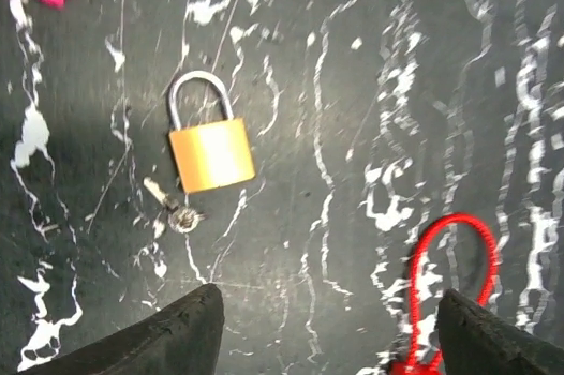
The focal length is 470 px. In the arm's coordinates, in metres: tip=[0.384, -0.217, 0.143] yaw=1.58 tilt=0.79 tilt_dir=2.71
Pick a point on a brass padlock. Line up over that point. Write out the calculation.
Brass padlock: at (212, 156)
Where the gripper would land: (245, 238)
Error right in the image ≈ -0.019 m
Error up in the image ≈ 0.045 m
Image right, in the arm's axes = (cos(yaw), sin(yaw)) = (cos(1.58), sin(1.58)) = (-0.009, 1.000)
Image up, in the arm's axes = (-sin(yaw), cos(yaw)) = (-1.000, -0.009)
Move = error right × image right + error up × image up = -0.019 × (-0.009, 1.000) + 0.045 × (-1.000, -0.009) = (-0.045, -0.019) m
Target = tip + move = (0.384, -0.217) + (-0.045, -0.019) = (0.339, -0.236) m
Length of the move = √((-0.045)² + (-0.019)²) = 0.049 m
Lined up before moving (within 0.02 m)? 0.049 ≥ 0.02, so no
